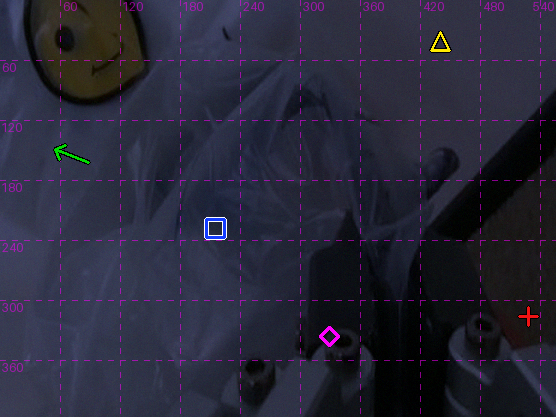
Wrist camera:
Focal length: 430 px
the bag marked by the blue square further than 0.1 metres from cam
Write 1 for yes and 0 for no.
1
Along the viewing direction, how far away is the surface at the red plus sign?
The camera is 0.410 metres from the surface at the red plus sign.
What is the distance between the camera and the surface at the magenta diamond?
The depth is 0.085 metres.
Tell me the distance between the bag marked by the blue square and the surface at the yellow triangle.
They're about 0.304 metres apart.
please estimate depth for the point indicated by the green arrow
It's roughly 0.388 metres from the lens.
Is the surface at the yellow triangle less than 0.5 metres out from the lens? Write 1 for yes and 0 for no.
1
